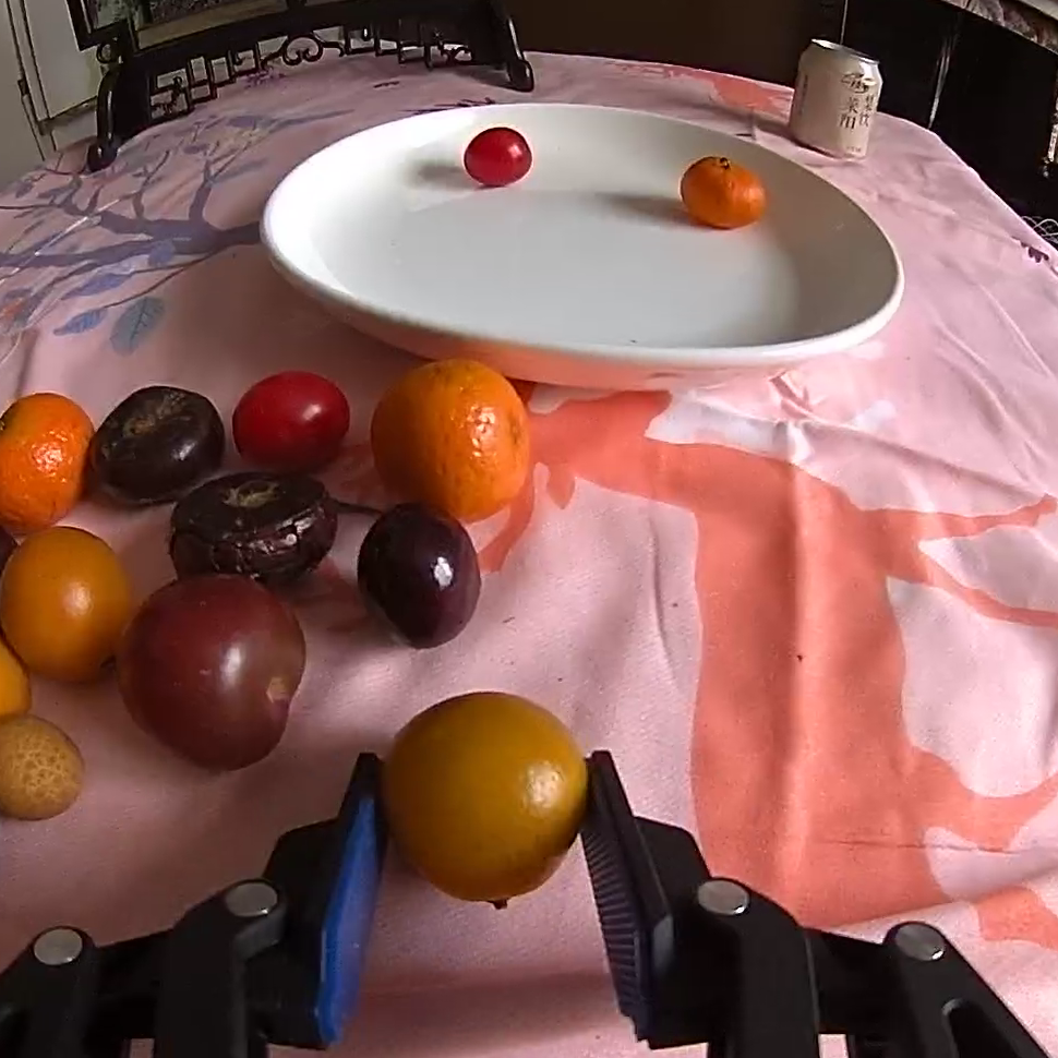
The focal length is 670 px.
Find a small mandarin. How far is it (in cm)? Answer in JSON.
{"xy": [722, 192], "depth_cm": 24.0}
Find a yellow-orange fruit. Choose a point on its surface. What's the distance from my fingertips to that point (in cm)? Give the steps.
Where the fingertips would meet: pixel (494, 788), depth ≈ 12.9 cm
Yellow-orange fruit: pixel (485, 796), depth ≈ 10.2 cm
Ahead = object depth - fingertip depth = 10.2 - 12.9 = -2.7 cm
Right of the fingertips ≈ -0.2 cm
Down from the fingertips ≈ -0.6 cm
Distance = √(ahead² + right² + down²) = √((-2.7)² + (-0.2)² + (-0.6)²) = 2.8 cm
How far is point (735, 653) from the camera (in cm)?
14.8
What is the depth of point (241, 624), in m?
0.124
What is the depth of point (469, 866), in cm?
10.3
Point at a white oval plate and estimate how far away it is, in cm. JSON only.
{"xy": [608, 317], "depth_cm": 21.5}
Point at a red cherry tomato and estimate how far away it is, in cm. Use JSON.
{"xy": [496, 155], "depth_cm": 26.5}
